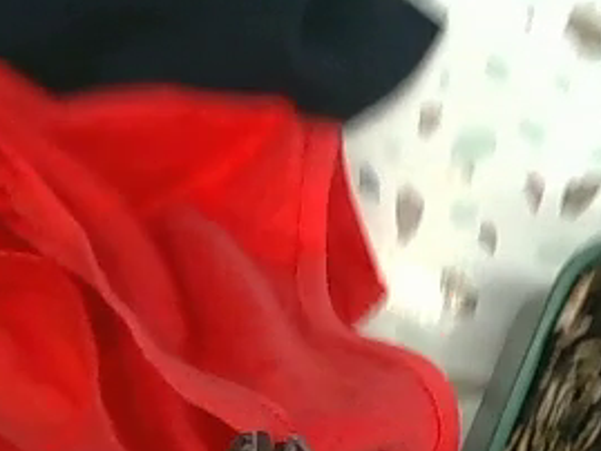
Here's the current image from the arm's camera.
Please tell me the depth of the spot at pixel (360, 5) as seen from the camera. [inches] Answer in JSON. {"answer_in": 15.0}
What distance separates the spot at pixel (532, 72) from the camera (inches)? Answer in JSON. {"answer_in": 15.5}
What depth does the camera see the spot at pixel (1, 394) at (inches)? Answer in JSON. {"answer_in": 10.7}
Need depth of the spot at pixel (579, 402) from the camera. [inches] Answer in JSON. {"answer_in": 13.1}
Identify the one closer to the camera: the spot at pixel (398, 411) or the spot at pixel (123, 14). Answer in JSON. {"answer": "spot at pixel (398, 411)"}
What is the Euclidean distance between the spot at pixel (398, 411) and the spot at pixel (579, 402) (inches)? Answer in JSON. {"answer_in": 5.2}
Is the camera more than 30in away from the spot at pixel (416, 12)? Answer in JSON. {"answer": false}
